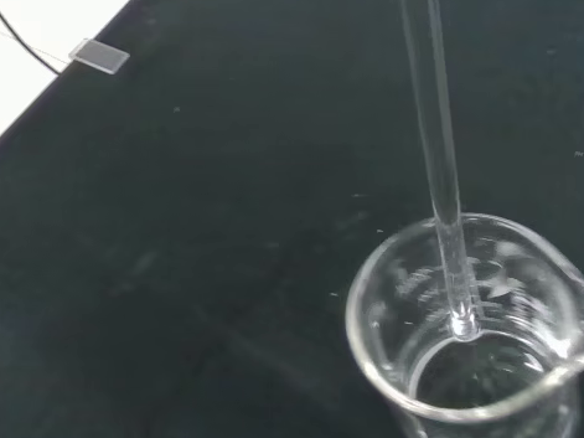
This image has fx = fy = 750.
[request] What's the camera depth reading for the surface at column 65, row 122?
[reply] 48.0 cm
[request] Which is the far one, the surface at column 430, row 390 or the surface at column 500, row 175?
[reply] The surface at column 500, row 175
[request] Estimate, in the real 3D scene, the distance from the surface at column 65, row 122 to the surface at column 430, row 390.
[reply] 29.2 cm
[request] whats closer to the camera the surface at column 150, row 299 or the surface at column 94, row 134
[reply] The surface at column 150, row 299
